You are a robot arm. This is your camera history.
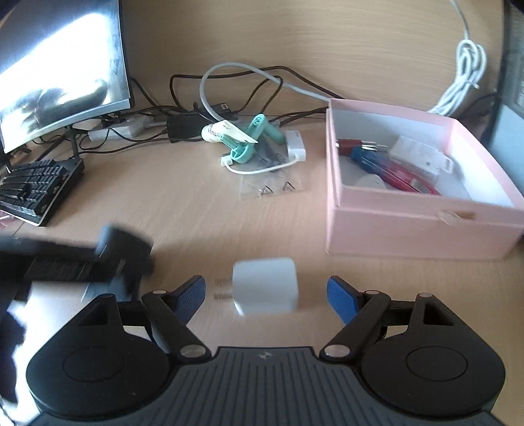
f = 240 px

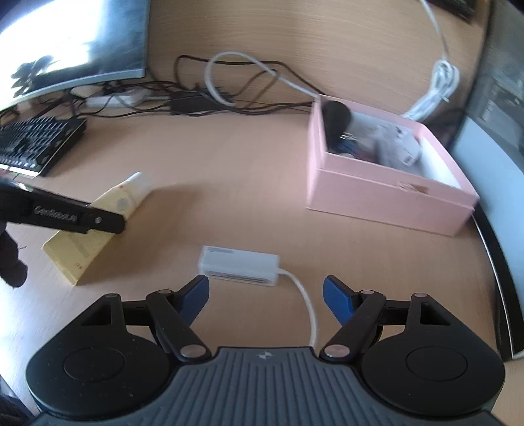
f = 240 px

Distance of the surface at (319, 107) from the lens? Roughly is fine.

approx. 29 cm

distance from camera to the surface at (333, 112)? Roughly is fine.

approx. 29 cm

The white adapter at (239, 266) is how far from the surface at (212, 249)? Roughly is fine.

approx. 3 cm

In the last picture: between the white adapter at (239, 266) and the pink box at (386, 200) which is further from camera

the pink box

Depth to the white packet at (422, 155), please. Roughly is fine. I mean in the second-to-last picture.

approx. 25 cm

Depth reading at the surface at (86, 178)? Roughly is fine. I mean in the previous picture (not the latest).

approx. 34 cm

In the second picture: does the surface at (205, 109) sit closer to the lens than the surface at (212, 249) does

no

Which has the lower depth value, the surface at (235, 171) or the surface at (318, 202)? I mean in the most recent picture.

the surface at (318, 202)

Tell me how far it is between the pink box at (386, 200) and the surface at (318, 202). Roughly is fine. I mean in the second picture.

approx. 7 cm

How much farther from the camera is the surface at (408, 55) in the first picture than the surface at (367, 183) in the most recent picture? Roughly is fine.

5 cm

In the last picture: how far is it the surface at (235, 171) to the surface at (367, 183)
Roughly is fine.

approx. 15 cm

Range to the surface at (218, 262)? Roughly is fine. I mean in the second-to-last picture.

approx. 20 cm

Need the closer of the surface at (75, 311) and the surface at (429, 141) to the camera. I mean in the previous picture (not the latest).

the surface at (75, 311)

